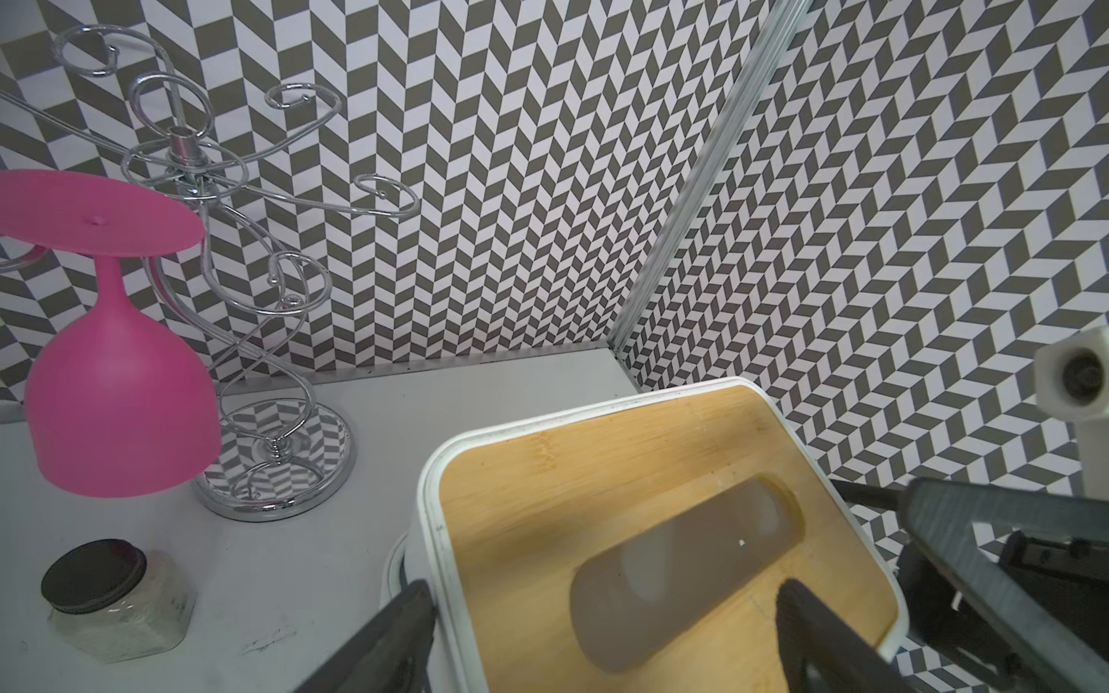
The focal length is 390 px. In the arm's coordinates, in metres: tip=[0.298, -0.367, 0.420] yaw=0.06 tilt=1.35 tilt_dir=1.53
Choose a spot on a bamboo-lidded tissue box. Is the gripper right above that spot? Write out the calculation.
Bamboo-lidded tissue box: at (614, 530)
Going straight down, the gripper lands at: (544, 623)
Offset right in the image: about 0.022 m
Offset up in the image: about 0.029 m
Image right, in the arm's axes = (cos(yaw), sin(yaw)) = (cos(0.06), sin(0.06)) = (0.998, 0.060)
Image up, in the arm's axes = (-sin(yaw), cos(yaw)) = (-0.060, 0.998)
Move = offset right * image right + offset up * image up = 0.022 * (0.998, 0.060) + 0.029 * (-0.060, 0.998) = (0.020, 0.030) m
Target = tip + move = (0.298, -0.367) + (0.020, 0.030) = (0.318, -0.337) m
Length of the move = sqrt(0.020^2 + 0.030^2) = 0.036 m
Lined up (within 0.02 m)? 0.036 >= 0.02, so no
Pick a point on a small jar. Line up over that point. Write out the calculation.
Small jar: at (121, 598)
Going straight down, the gripper lands at: (544, 623)
Offset right in the image: about -0.222 m
Offset up in the image: about 0.069 m
Image right, in the arm's axes = (cos(yaw), sin(yaw)) = (cos(0.06), sin(0.06)) = (0.998, 0.060)
Image up, in the arm's axes = (-sin(yaw), cos(yaw)) = (-0.060, 0.998)
Move = offset right * image right + offset up * image up = -0.222 * (0.998, 0.060) + 0.069 * (-0.060, 0.998) = (-0.226, 0.056) m
Target = tip + move = (0.298, -0.367) + (-0.226, 0.056) = (0.072, -0.311) m
Length of the move = sqrt((-0.226)^2 + 0.056^2) = 0.233 m
Lined up before the move (within 0.02 m)? 0.233 >= 0.02, so no
